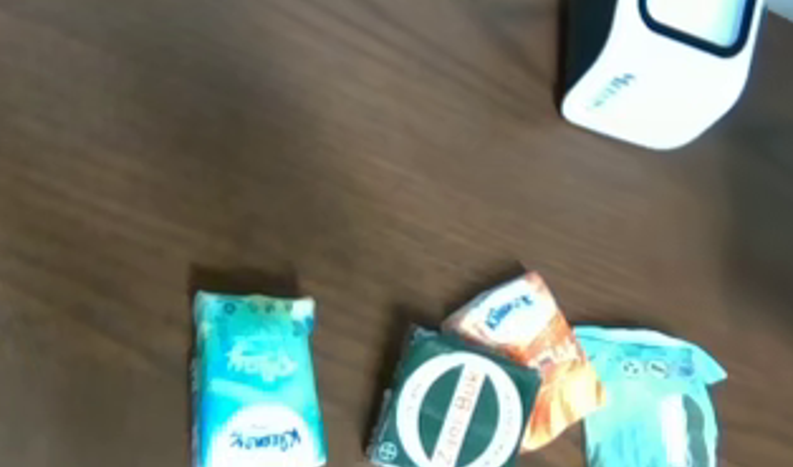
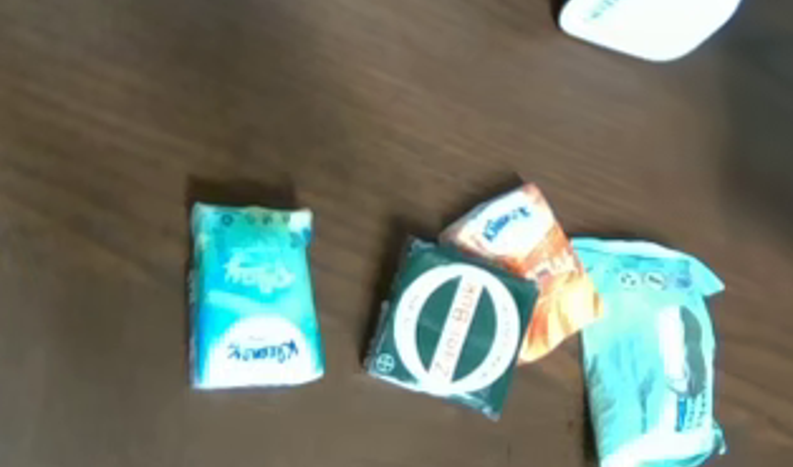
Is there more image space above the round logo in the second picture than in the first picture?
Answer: no
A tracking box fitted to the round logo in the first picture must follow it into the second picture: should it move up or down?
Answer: up
